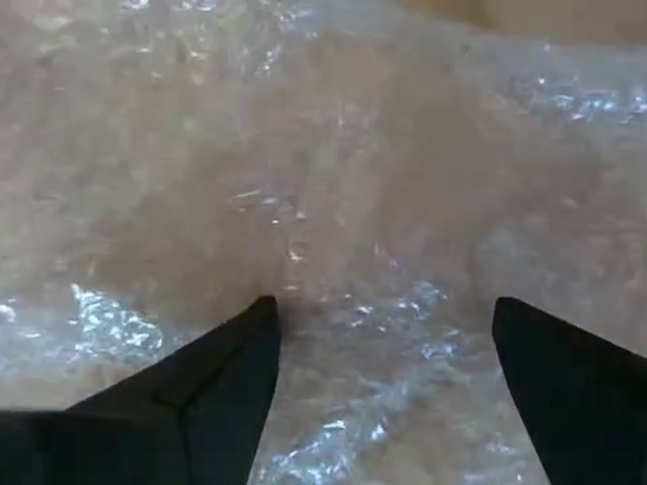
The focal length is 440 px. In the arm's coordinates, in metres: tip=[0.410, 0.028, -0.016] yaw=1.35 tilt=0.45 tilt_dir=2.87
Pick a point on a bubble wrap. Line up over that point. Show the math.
Bubble wrap: pixel (387, 166)
Spot straight below the gripper: (397, 318)
Gap right in the image ≈ -0.003 m
Gap up in the image ≈ 0.039 m
Image right, in the arm's axes = (cos(yaw), sin(yaw)) = (cos(1.35), sin(1.35)) = (0.219, 0.976)
Image up, in the arm's axes = (-sin(yaw), cos(yaw)) = (-0.976, 0.219)
Move = gap right × image right + gap up × image up = -0.003 × (0.219, 0.976) + 0.039 × (-0.976, 0.219) = (-0.039, 0.006) m
New position = tip + move = (0.410, 0.028) + (-0.039, 0.006) = (0.371, 0.034) m
Length of the move = √((-0.039)² + 0.006²) = 0.039 m
Already lined up (within 0.02 m)? 0.039 ≥ 0.02, so no
